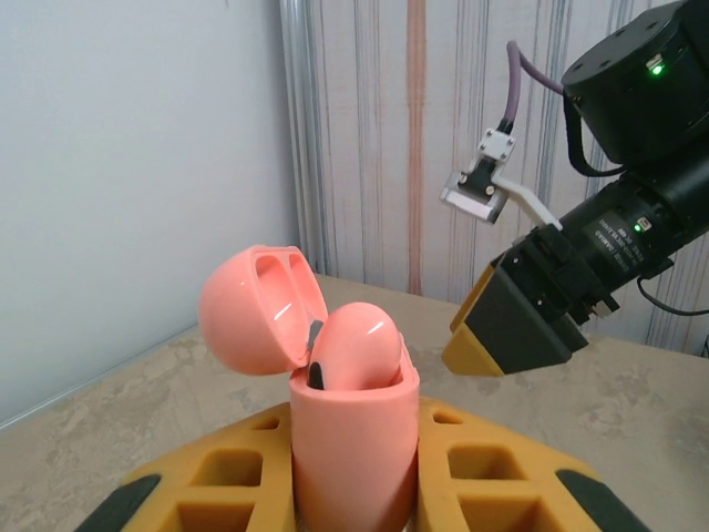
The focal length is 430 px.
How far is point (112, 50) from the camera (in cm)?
62.3
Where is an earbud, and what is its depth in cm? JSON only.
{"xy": [356, 355], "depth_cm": 6.9}
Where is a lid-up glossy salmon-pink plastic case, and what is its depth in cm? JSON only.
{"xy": [352, 437], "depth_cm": 6.1}
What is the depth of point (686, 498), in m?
0.39
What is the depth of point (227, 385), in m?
0.57
